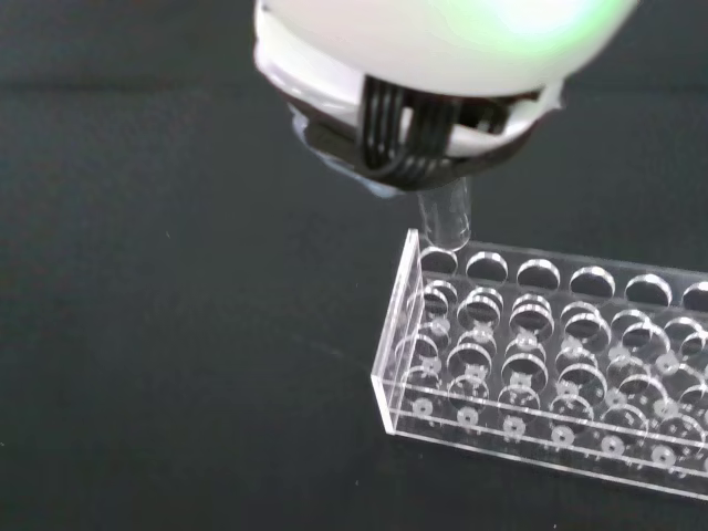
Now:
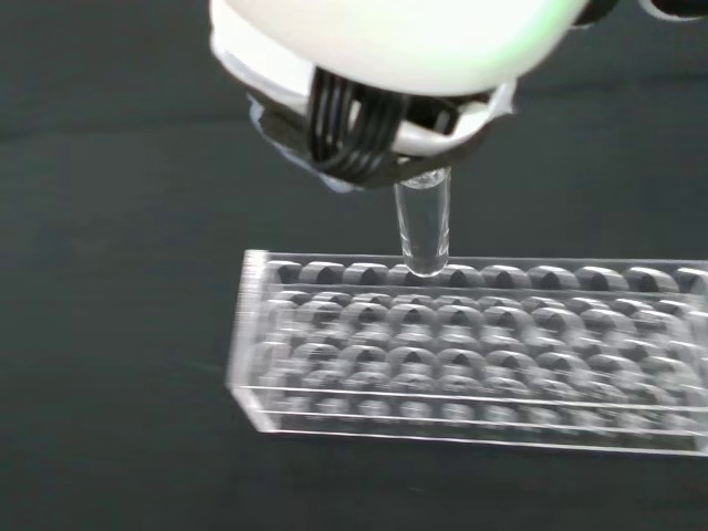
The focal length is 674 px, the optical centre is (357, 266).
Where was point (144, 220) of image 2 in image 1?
[281, 188]
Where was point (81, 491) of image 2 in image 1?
[194, 465]
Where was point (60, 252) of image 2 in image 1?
[194, 212]
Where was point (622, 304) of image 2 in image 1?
out of view
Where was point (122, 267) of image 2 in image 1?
[255, 234]
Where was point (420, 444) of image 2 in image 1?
[572, 474]
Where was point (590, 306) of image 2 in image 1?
out of view
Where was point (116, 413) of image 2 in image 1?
[237, 387]
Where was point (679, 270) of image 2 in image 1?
out of view
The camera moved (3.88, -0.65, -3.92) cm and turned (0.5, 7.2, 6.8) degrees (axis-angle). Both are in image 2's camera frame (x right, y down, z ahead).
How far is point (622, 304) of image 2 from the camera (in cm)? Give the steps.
In image 1: out of view, so can't triangulate
Depth by eye ≈ 41.8 cm
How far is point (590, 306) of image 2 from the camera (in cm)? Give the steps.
In image 1: out of view, so can't triangulate
Depth by eye ≈ 42.0 cm
